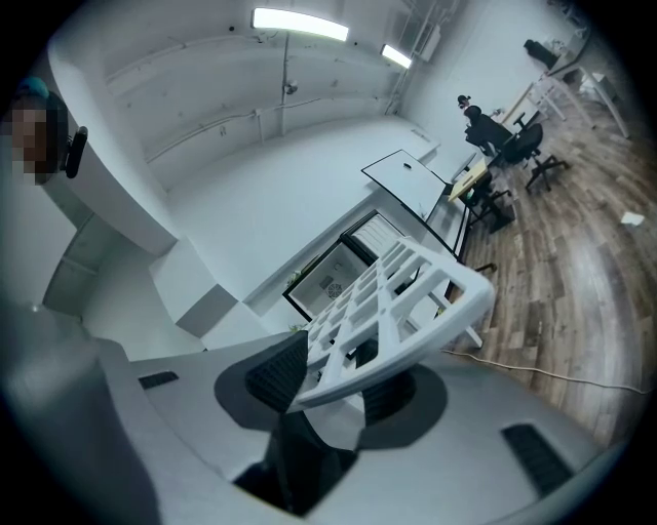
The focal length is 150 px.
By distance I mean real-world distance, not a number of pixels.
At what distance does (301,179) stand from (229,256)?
1.007 metres

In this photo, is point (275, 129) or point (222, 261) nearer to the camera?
point (222, 261)

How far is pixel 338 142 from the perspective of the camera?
1.879 m

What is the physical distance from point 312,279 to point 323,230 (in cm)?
59.0

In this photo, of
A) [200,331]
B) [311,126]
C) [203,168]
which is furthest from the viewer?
[311,126]

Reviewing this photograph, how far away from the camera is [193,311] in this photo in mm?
735

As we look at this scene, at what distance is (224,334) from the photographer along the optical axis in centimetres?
83.7

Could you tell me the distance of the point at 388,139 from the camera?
222.9 centimetres

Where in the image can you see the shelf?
(395,303)

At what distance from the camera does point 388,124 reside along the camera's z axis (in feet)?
8.480

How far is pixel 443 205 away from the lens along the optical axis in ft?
6.496

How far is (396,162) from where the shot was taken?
1654 mm

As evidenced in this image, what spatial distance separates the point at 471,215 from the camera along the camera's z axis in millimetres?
2006

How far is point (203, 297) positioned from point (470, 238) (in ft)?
9.805

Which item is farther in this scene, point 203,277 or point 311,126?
point 311,126

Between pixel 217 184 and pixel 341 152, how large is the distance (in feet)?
5.009

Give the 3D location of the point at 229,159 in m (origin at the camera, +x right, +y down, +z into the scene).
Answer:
(-1.164, -1.172, 1.436)

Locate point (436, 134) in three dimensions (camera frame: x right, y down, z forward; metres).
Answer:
(2.762, -3.218, 2.849)
